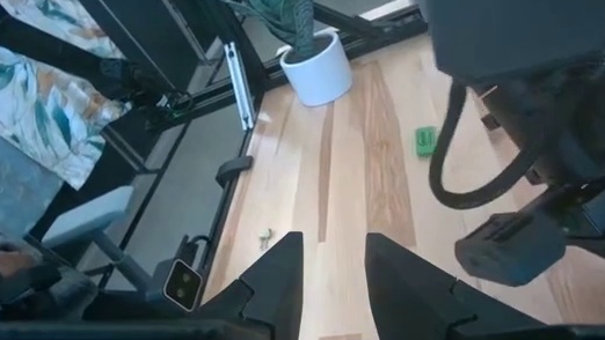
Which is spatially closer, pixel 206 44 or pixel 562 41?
pixel 562 41

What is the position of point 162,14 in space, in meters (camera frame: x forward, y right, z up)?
(3.323, -1.226, 1.365)

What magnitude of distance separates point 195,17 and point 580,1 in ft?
12.23

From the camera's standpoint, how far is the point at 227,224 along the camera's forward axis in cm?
47.3

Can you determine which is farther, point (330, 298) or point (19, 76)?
point (19, 76)

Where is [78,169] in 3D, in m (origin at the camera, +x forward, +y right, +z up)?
(2.119, -1.275, 0.002)

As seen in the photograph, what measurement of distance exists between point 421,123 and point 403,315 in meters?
0.40

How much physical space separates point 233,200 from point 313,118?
0.17 meters

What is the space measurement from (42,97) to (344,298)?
2292mm

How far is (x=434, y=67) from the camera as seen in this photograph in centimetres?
52.7

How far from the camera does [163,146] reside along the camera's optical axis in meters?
2.86

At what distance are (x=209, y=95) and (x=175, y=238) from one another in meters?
1.36

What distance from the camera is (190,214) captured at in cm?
204.4

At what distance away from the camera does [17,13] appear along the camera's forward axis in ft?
6.85

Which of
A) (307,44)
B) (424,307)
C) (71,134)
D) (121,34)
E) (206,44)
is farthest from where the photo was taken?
(206,44)

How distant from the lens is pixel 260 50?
71.9 cm

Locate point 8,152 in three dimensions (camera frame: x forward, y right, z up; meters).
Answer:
(1.791, -1.417, 0.086)

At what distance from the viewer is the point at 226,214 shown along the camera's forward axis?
0.49 m

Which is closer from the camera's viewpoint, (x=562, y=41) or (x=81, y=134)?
(x=562, y=41)

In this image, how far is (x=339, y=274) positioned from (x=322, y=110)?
0.29 m

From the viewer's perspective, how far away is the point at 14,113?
1.87 metres

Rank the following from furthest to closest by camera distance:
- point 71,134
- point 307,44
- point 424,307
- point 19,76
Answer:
point 71,134, point 19,76, point 307,44, point 424,307

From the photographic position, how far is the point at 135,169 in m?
2.56
